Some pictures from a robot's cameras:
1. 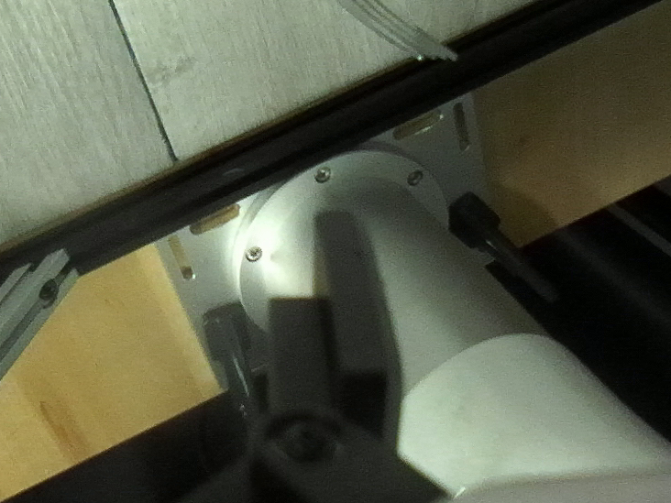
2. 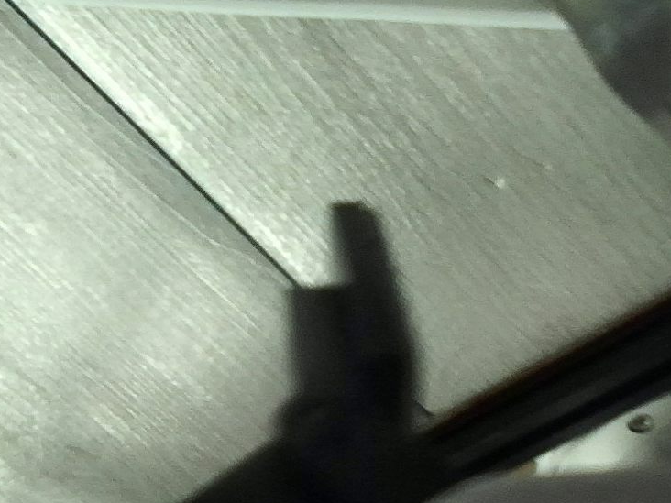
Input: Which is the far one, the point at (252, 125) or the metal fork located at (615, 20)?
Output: The point at (252, 125)
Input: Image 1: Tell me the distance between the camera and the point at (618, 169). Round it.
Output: Around 62 cm
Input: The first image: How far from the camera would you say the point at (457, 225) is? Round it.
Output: Around 57 cm
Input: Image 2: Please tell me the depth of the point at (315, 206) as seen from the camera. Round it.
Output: Around 34 cm
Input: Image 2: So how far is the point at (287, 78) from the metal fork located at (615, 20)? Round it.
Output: Around 15 cm
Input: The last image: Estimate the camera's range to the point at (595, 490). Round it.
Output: Around 9 cm
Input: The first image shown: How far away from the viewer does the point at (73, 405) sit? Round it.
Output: Around 54 cm
